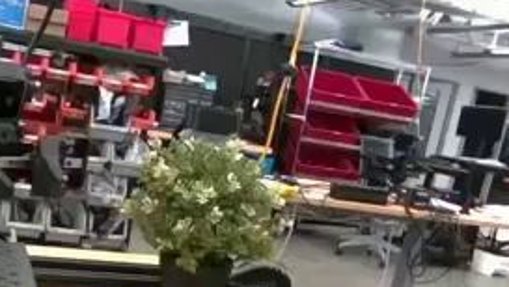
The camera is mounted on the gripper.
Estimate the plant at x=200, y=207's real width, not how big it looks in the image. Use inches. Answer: 6.4 inches
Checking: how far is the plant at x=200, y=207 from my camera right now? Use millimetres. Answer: 616 millimetres
